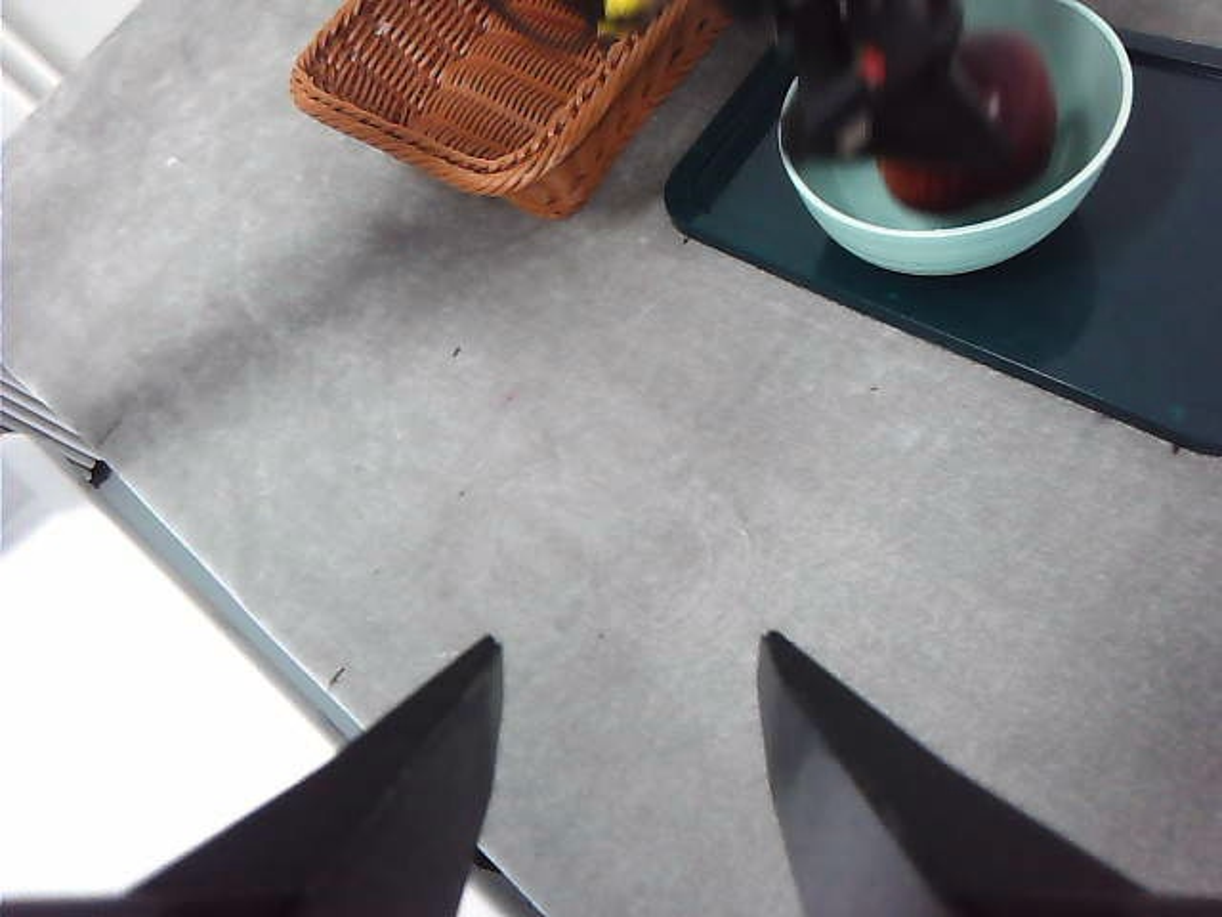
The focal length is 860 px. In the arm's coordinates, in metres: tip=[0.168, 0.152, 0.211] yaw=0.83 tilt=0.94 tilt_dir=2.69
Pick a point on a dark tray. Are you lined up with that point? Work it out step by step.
Dark tray: at (1104, 316)
Where the gripper would land if lowered vertically: (838, 825)
Error right in the image ≈ 0.116 m
Error up in the image ≈ 0.168 m
Image right, in the arm's axes = (cos(yaw), sin(yaw)) = (cos(0.83), sin(0.83)) = (0.675, 0.738)
Image up, in the arm's axes = (-sin(yaw), cos(yaw)) = (-0.738, 0.675)
Move = error right × image right + error up × image up = 0.116 × (0.675, 0.738) + 0.168 × (-0.738, 0.675) = (-0.046, 0.199) m
Goal = tip + move = (0.168, 0.152) + (-0.046, 0.199) = (0.122, 0.351) m
Distance to move = √((-0.046)² + 0.199²) = 0.204 m
Lined up (within 0.02 m)? 0.204 ≥ 0.02, so no
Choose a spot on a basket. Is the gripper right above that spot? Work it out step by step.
Basket: at (503, 113)
Where the gripper would land if lowered vertically: (838, 825)
Error right in the image ≈ -0.133 m
Error up in the image ≈ 0.356 m
Image right, in the arm's axes = (cos(yaw), sin(yaw)) = (cos(0.83), sin(0.83)) = (0.675, 0.738)
Image up, in the arm's axes = (-sin(yaw), cos(yaw)) = (-0.738, 0.675)
Move = error right × image right + error up × image up = -0.133 × (0.675, 0.738) + 0.356 × (-0.738, 0.675) = (-0.353, 0.142) m
Goal = tip + move = (0.168, 0.152) + (-0.353, 0.142) = (-0.185, 0.294) m
Distance to move = √((-0.353)² + 0.142²) = 0.380 m
Lined up (within 0.02 m)? 0.380 ≥ 0.02, so no
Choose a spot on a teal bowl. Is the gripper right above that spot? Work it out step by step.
Teal bowl: at (1089, 58)
Where the gripper would land if lowered vertically: (838, 825)
Error right in the image ≈ 0.125 m
Error up in the image ≈ 0.241 m
Image right, in the arm's axes = (cos(yaw), sin(yaw)) = (cos(0.83), sin(0.83)) = (0.675, 0.738)
Image up, in the arm's axes = (-sin(yaw), cos(yaw)) = (-0.738, 0.675)
Move = error right × image right + error up × image up = 0.125 × (0.675, 0.738) + 0.241 × (-0.738, 0.675) = (-0.093, 0.255) m
Goal = tip + move = (0.168, 0.152) + (-0.093, 0.255) = (0.075, 0.407) m
Distance to move = √((-0.093)² + 0.255²) = 0.271 m
Lined up (within 0.02 m)? 0.271 ≥ 0.02, so no
